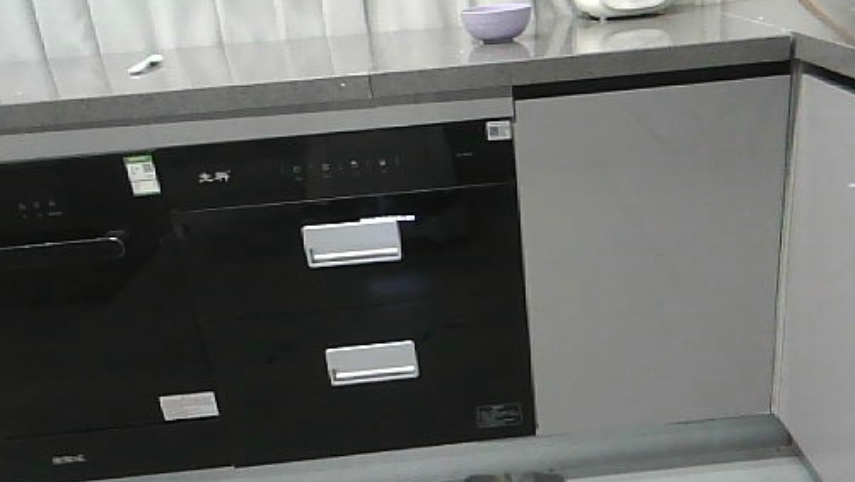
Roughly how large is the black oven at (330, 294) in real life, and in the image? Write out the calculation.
Actual size ≈ 58.0 cm
Edge pixels: (197, 307), (523, 277)
Size in pixels = √((523 - 197)² + (307 - 277)²) = 327 px
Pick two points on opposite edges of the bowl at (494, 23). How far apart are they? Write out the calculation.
Actual size ≈ 11.4 cm
Edge pixels: (463, 23), (526, 23)
Size in pixels = 526 - 463 = 63 px
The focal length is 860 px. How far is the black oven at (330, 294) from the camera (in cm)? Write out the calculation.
Depth = focal length × actual size / size in pixels = 860 × 58.0 / 327 = 152.5 cm
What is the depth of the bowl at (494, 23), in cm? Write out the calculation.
Depth = focal length × actual size / size in pixels = 860 × 11.4 / 63 = 155.6 cm
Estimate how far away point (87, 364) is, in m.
1.55
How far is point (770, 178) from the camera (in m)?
1.48
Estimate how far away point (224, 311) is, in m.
1.53
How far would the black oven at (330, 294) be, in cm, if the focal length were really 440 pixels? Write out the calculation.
Depth = focal length × actual size / size in pixels = 440 × 58.0 / 327 = 78.0 cm
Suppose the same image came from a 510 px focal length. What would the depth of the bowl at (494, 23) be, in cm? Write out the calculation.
Depth = focal length × actual size / size in pixels = 510 × 11.4 / 63 = 92.3 cm
